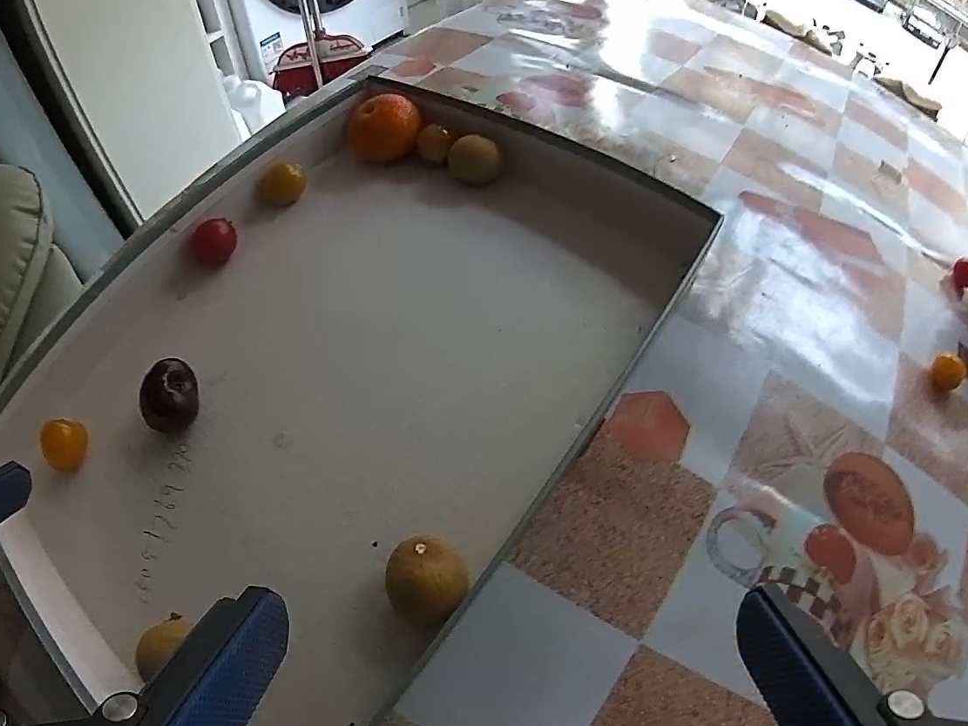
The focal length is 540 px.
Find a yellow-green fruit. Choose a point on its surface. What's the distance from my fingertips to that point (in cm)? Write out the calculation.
Where the fingertips would meet: at (514, 587), depth ≈ 12.9 cm
Yellow-green fruit: at (424, 577), depth ≈ 14.5 cm
Forward = object depth - fingertip depth = 14.5 - 12.9 = 1.6 cm
Right of the fingertips ≈ -2.5 cm
Down from the fingertips ≈ 0.2 cm
Distance = sqrt(forward^2 + right^2 + down^2) = sqrt(1.6^2 + (-2.5)^2 + 0.2^2) = 3.0 cm
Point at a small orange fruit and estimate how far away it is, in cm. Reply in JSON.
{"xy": [381, 132], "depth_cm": 23.1}
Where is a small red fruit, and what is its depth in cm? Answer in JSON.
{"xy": [211, 247], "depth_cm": 20.9}
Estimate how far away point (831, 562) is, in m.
0.18
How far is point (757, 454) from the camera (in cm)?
19.4
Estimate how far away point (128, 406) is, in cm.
18.7
